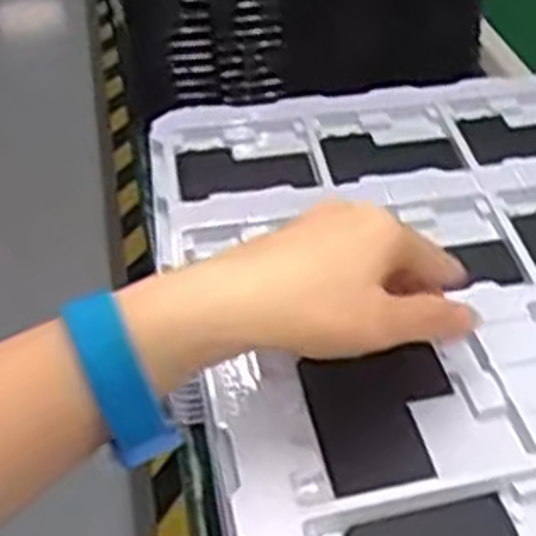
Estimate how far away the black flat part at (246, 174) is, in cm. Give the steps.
Endpoints: (177, 178), (311, 162)
Real span ≈ 9.3 cm
Span in pixels = √((311 − 177)² + (178 − 162)²) = 135 px
Focal length ≈ 1050 px
Depth = focal length × real span / span in pixels = 1050 × 9.3 / 135 = 72.3 cm
